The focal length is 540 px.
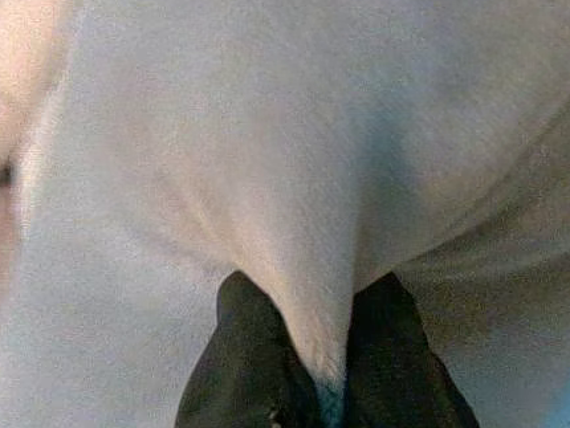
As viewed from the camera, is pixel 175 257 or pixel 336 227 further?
pixel 175 257

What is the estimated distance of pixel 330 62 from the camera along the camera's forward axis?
0.061 m

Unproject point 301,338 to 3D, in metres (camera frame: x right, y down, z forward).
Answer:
(0.002, 0.015, 0.063)

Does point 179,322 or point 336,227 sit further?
point 179,322

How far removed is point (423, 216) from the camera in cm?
6.7

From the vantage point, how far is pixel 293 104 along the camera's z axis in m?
0.061

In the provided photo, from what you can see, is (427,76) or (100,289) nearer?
(427,76)

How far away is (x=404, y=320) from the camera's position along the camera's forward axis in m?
0.065

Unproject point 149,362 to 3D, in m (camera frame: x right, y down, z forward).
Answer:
(-0.028, 0.031, 0.107)

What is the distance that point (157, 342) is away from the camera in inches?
4.19

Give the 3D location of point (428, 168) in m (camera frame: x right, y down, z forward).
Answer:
(0.017, -0.005, 0.065)

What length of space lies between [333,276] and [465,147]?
22 millimetres

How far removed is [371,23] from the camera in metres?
0.062

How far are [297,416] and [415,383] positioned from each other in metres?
0.014

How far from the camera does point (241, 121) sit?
0.214 feet

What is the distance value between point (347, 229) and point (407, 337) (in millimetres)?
15

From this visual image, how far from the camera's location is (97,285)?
11.3 centimetres

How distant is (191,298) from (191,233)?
19 mm

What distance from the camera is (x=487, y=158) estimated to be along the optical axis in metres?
0.066
